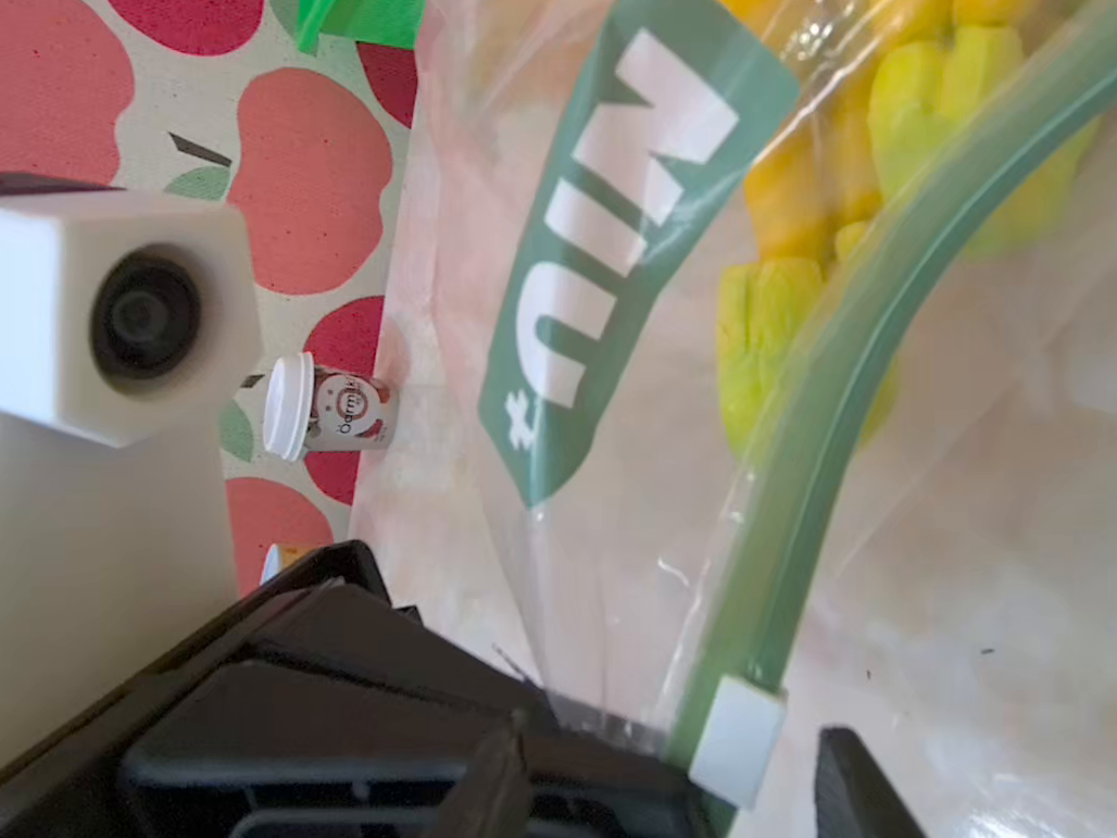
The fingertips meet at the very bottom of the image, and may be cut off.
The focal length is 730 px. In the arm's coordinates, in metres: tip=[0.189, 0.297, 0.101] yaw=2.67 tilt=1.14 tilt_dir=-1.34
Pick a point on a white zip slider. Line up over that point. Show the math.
White zip slider: pixel (737, 741)
Spot straight below the gripper: (660, 782)
Gap right in the image ≈ 0.010 m
Gap up in the image ≈ 0.005 m
Image right, in the arm's axes = (cos(yaw), sin(yaw)) = (cos(2.67), sin(2.67)) = (-0.891, 0.454)
Image up, in the arm's axes = (-sin(yaw), cos(yaw)) = (-0.454, -0.891)
Move = gap right * image right + gap up * image up = 0.010 * (-0.891, 0.454) + 0.005 * (-0.454, -0.891) = (-0.011, 0.000) m
Goal = tip + move = (0.189, 0.297) + (-0.011, 0.000) = (0.178, 0.297) m
Distance to move = sqrt((-0.011)^2 + 0.000^2) = 0.011 m
Lined up already (within 0.02 m)? 0.011 < 0.02, so yes
